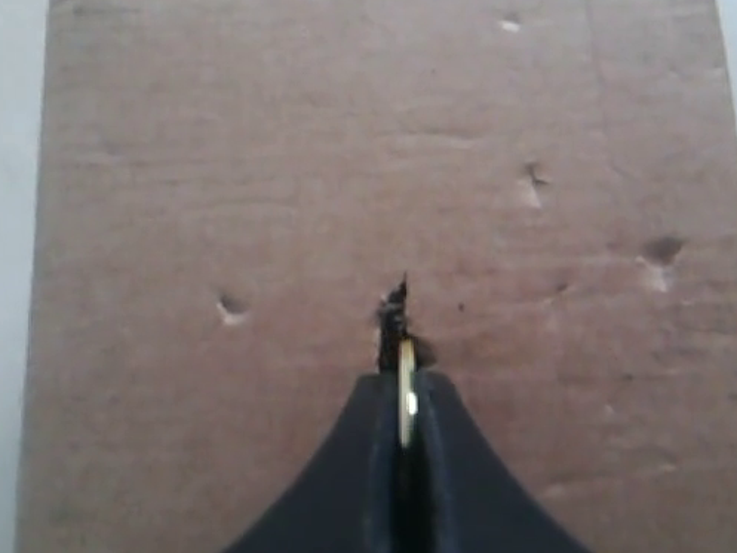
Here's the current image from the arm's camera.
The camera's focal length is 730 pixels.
Of point [673, 298] and the coin near [405, 387], the one farther from the camera is point [673, 298].
Point [11, 43] appears at a camera distance of 27.2 cm.
The distance from the camera to point [380, 224] is 13.9 cm.
